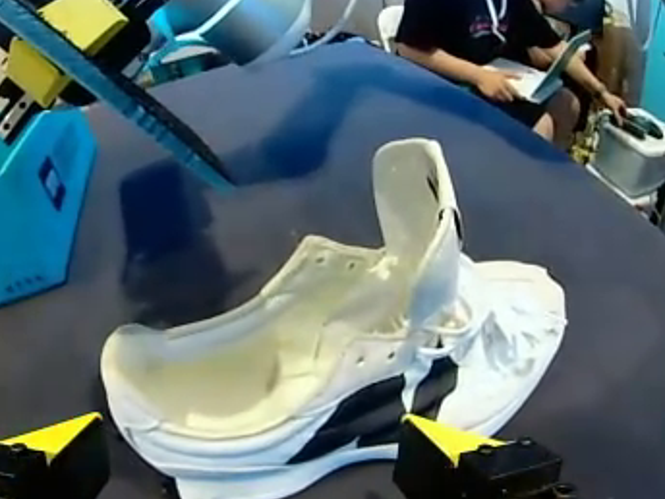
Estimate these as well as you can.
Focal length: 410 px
Question: Let me know the depth of the spot at <147, 217>. In inches, please. Just the number.
Answer: 17.2

Question: How far does the camera sit from the insole at <8, 14>, in inches? Just the number.
Answer: 2.3

Question: The spot at <8, 128> — depth, in inches? Just the number.
Answer: 6.4

Question: Can you measure the spot at <147, 217> to the spot at <565, 161>, in inches? Just the number.
Answer: 21.0

Question: Judging by depth only, is the spot at <565, 161> nearer to the viewer than the spot at <144, 24>?
Answer: no

Question: the depth at the spot at <323, 88>, in inches? Just the number.
Answer: 27.6

